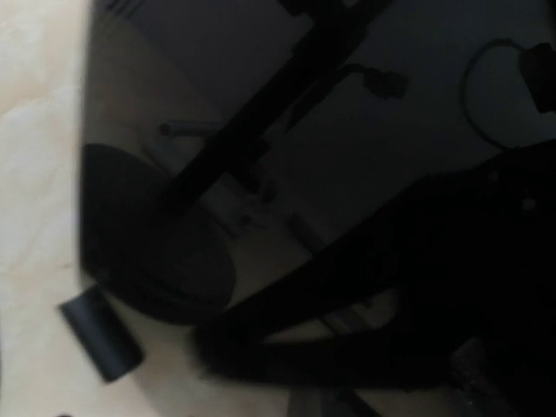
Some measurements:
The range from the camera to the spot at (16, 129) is 160 millimetres.
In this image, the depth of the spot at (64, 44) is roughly 164 millimetres.
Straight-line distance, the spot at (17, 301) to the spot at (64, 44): 102 millimetres.
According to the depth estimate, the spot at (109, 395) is 133 millimetres from the camera.
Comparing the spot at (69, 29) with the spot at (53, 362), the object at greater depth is the spot at (69, 29).
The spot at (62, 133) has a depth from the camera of 155 millimetres.
